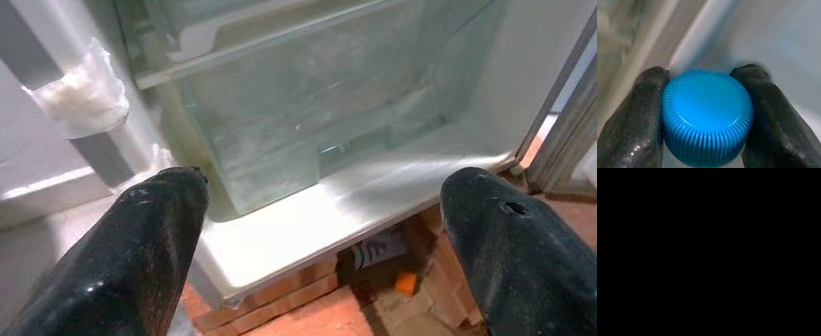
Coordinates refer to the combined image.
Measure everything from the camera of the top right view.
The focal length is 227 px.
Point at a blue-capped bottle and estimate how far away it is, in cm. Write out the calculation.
Position in the image: (707, 115)
Edges: (663, 119), (752, 119)
Span in pixels = 752 − 663 = 89 px
Physical span ≈ 2.7 cm
Distance from the camera = focal length × physical span / span in pixels = 227 × 2.7 / 89 = 6.9 cm
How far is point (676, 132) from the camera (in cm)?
6.5
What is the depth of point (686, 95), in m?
0.071
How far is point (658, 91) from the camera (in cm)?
7.3
